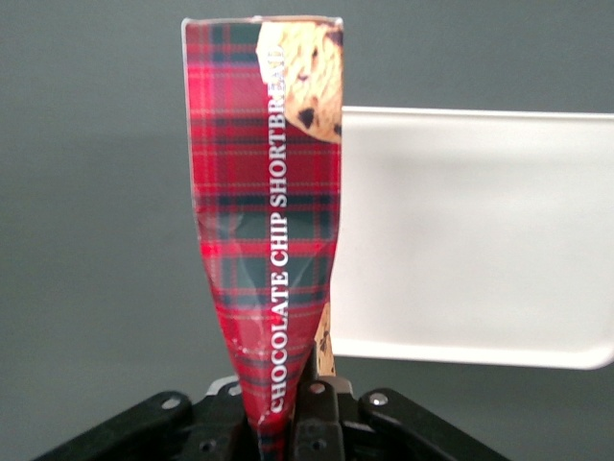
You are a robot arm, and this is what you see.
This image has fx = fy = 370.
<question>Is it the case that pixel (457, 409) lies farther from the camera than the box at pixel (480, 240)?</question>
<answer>Yes.</answer>
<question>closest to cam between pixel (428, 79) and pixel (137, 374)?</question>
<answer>pixel (428, 79)</answer>
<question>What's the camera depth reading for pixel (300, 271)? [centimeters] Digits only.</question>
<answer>9.4</answer>
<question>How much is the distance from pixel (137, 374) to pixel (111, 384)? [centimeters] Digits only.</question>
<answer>4.1</answer>
